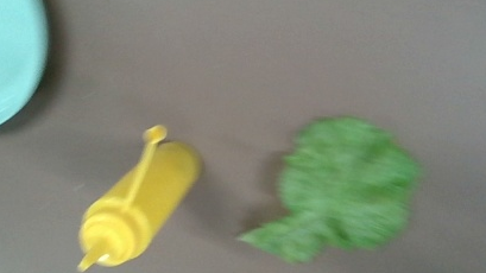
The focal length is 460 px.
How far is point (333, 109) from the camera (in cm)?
39.8
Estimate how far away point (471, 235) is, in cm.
40.2
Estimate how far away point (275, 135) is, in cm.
41.4
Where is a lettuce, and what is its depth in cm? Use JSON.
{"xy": [349, 190], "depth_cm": 40.1}
